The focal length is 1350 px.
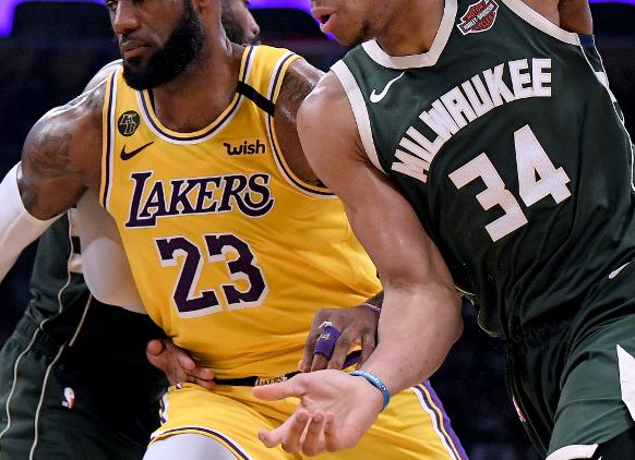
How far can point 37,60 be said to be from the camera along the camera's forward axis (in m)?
16.7

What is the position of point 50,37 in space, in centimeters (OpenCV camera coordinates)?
(-318, -229, 1599)

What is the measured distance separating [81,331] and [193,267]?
0.91 metres

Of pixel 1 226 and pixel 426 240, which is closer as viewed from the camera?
pixel 426 240

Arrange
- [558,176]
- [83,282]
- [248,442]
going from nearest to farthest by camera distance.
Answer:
[558,176], [248,442], [83,282]

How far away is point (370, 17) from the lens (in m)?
3.53

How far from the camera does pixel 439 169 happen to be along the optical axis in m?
3.44

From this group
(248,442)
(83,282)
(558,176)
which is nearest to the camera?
(558,176)

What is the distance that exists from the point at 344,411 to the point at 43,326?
7.34 ft

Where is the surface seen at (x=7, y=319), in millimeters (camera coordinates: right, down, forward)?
(-3689, 1069, 16053)

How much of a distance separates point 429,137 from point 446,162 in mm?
78

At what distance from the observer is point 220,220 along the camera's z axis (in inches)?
162

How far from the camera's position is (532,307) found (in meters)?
3.37

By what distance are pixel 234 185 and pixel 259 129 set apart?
0.64ft

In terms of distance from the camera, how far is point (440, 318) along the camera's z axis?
11.2 feet

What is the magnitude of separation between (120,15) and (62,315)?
126 cm

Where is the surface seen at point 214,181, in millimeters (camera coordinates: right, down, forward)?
(-315, -148, 4118)

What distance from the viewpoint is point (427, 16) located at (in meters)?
3.54

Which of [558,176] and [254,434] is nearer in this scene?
[558,176]

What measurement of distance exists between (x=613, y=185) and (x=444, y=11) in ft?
2.07

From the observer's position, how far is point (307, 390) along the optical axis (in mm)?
2922

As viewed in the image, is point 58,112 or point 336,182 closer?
point 336,182

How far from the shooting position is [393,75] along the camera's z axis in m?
3.55
